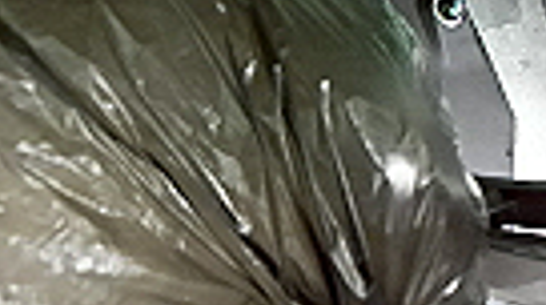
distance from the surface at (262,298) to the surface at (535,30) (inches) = 49.6
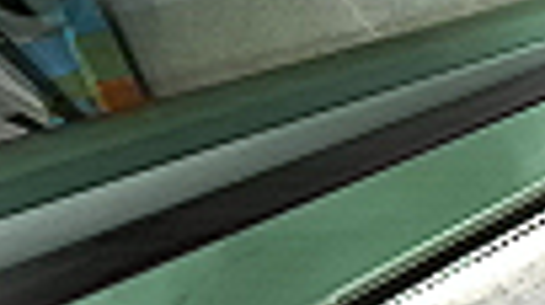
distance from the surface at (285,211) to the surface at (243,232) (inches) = 0.5
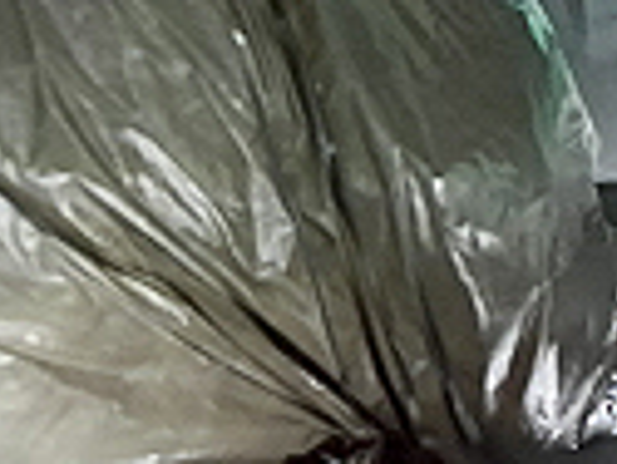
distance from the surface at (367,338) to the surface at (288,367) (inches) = 1.0
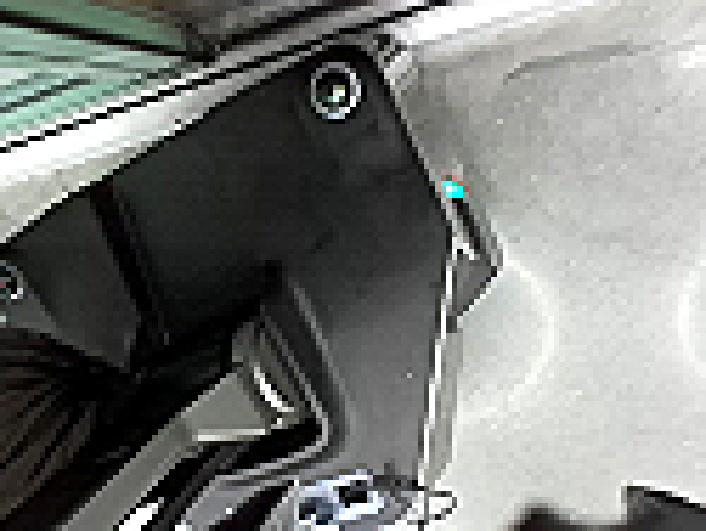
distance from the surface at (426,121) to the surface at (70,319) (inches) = 23.0
